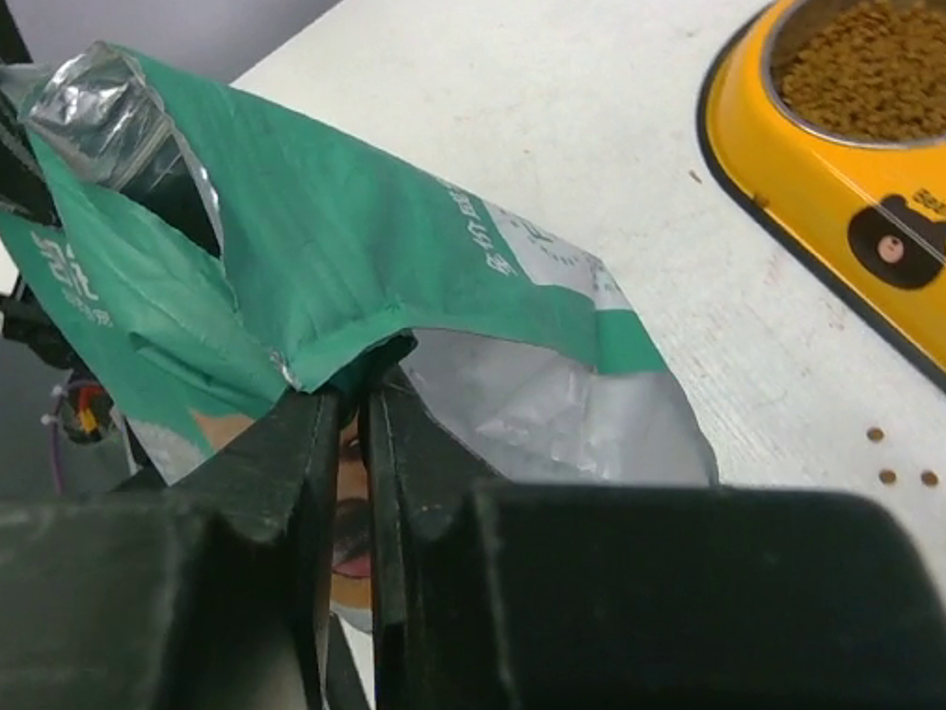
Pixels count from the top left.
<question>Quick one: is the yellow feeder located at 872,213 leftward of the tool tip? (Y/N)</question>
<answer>N</answer>
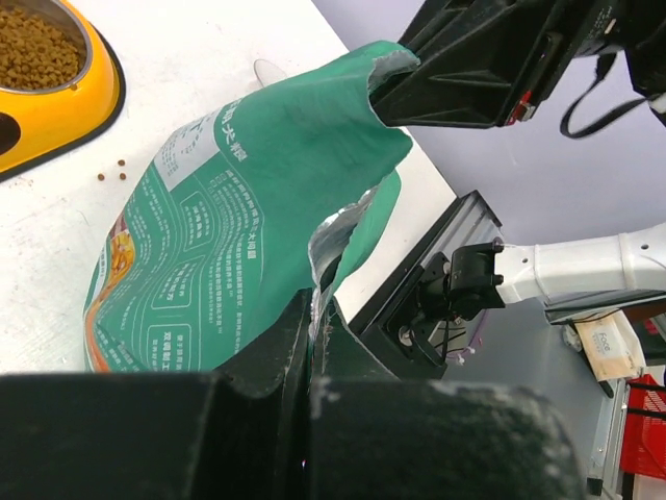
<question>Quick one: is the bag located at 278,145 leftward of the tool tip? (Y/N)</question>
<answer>Y</answer>
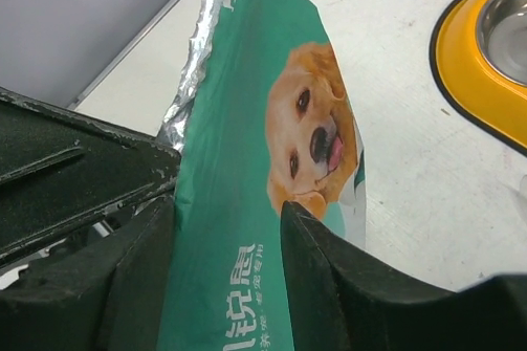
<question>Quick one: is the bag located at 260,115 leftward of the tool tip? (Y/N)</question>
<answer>N</answer>
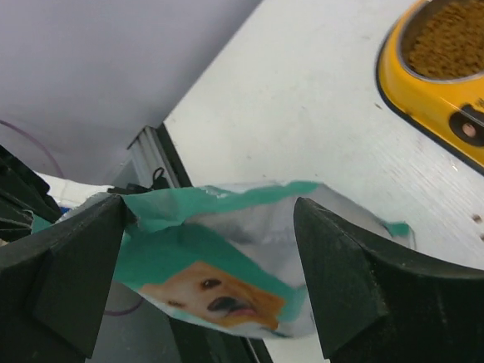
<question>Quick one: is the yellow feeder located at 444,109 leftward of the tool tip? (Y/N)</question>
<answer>N</answer>
